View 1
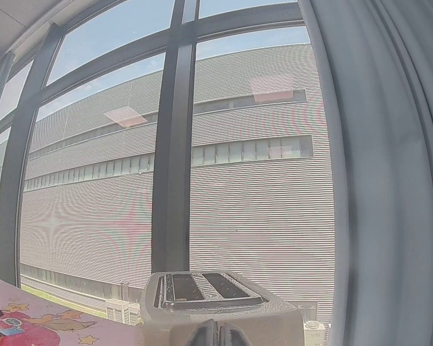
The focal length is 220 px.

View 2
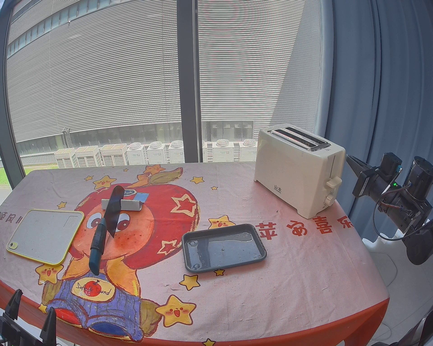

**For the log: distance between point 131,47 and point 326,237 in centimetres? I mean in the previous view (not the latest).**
roughly 121 centimetres

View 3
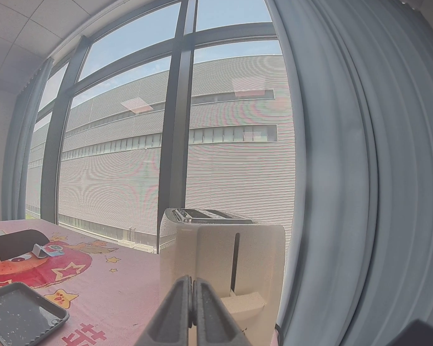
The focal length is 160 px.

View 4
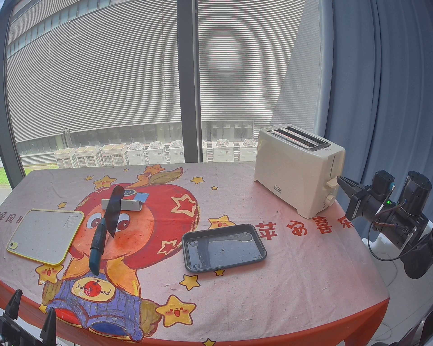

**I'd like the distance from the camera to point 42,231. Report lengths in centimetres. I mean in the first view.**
roughly 101 centimetres

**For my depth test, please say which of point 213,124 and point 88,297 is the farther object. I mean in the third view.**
point 213,124

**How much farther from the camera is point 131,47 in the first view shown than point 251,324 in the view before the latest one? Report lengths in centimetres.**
91 centimetres

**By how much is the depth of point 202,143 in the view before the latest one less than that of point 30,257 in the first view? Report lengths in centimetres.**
27 centimetres

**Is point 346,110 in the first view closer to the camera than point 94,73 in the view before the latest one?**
yes

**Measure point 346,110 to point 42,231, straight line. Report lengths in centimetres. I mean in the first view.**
roughly 148 centimetres

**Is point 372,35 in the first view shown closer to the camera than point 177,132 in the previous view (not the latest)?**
yes

